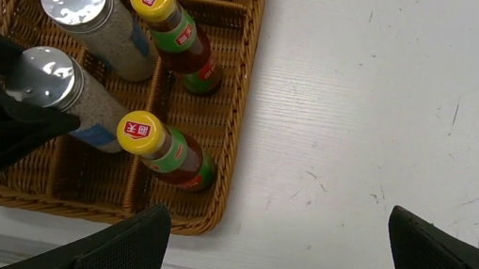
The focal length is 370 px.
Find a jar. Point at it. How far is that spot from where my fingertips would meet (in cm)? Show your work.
Where the fingertips would meet: at (278, 213), depth ≈ 14.9 cm
Jar: at (79, 1), depth ≈ 32.2 cm
Forward = object depth − fingertip depth = 32.2 − 14.9 = 17.3 cm
Right of the fingertips ≈ -18.3 cm
Down from the fingertips ≈ -16.7 cm
Straight-line distance = √(forward² + right² + down²) = √(17.3² + (-18.3)² + (-16.7)²) = 30.2 cm
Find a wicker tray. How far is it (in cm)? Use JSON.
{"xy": [66, 180], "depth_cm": 42.3}
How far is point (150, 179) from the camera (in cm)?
45.3
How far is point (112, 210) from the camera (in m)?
0.402
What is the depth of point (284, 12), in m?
0.492
